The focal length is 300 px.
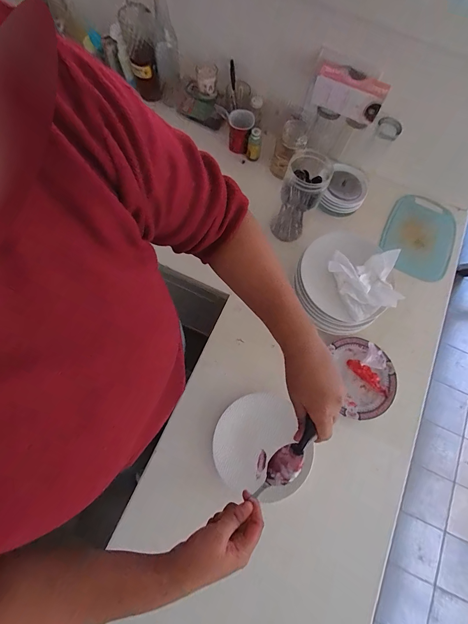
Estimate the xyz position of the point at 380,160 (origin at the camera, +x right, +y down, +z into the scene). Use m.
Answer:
(0.392, -0.406, 0.797)

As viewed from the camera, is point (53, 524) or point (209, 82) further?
point (209, 82)

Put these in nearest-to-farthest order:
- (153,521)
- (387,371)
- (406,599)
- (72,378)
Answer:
(72,378) → (153,521) → (387,371) → (406,599)

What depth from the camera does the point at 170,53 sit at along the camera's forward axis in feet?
2.427

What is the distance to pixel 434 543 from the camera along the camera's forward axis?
3.997 feet

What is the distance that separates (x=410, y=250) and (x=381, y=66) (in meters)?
0.418

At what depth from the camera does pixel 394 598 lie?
1167 mm

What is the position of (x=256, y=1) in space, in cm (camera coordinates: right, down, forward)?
(4.4, -60.9, 58.3)

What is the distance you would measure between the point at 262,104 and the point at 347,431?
84.0 cm

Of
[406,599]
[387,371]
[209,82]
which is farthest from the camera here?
[406,599]

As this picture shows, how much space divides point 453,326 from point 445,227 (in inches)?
40.29

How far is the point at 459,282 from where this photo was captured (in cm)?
160.9

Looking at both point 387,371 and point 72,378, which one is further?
point 387,371

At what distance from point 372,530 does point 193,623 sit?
0.371 m

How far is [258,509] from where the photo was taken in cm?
38.4

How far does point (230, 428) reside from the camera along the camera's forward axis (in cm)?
63.9

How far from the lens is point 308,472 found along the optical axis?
62.5cm

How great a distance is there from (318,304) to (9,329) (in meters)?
0.519

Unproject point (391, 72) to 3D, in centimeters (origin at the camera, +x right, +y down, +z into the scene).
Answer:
(32.4, -49.4, 61.2)

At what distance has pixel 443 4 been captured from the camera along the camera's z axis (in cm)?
52.5

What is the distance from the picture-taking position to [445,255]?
0.750m

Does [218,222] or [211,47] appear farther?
[211,47]

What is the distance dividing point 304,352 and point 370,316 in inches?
11.59
